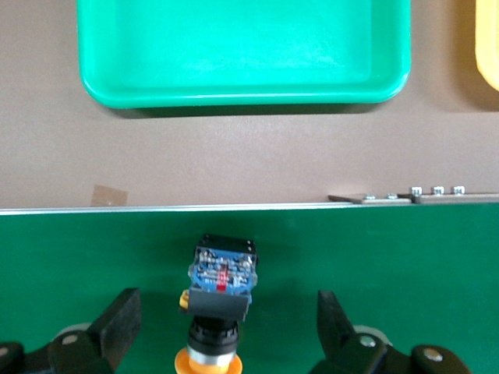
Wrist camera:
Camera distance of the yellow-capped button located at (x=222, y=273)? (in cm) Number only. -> 15
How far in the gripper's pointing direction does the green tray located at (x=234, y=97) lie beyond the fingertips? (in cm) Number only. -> 8
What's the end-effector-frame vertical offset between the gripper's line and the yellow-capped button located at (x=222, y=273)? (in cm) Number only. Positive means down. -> -2
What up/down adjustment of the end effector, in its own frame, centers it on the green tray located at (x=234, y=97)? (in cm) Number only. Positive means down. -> -12
